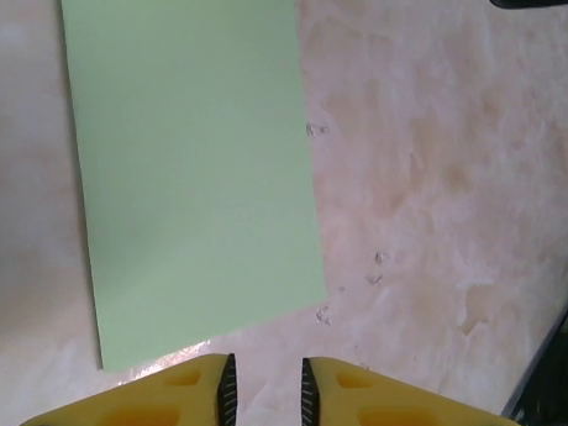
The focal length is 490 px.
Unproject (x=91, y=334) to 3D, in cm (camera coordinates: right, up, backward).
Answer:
(-5.7, -3.6, -14.2)

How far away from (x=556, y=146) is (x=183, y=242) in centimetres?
35.3

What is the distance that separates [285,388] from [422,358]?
3.80 inches

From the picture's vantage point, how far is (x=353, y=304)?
0.221 meters

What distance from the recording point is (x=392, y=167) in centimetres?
24.6

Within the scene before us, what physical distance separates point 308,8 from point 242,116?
0.065 m

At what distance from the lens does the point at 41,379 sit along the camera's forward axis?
132 mm

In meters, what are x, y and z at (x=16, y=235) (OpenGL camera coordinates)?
(-0.073, -0.006, -0.129)

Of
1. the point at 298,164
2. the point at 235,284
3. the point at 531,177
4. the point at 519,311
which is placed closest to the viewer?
the point at 235,284

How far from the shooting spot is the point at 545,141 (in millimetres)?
383

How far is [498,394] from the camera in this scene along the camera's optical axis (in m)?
0.311

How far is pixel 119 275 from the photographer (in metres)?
0.148

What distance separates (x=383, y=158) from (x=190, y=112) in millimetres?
110

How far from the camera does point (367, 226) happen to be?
23.0cm

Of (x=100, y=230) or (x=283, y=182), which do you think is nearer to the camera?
(x=100, y=230)

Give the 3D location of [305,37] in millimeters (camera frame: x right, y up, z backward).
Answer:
(9, 76, -208)

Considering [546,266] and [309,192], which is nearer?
[309,192]

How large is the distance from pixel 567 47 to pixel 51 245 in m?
0.459

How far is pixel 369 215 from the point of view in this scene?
0.232 meters

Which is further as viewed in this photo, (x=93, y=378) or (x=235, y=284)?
(x=235, y=284)

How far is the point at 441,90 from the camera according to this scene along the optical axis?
281 millimetres

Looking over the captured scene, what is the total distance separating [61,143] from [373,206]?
14.5cm

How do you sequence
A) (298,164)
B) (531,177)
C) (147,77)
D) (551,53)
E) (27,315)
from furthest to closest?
(551,53)
(531,177)
(298,164)
(147,77)
(27,315)
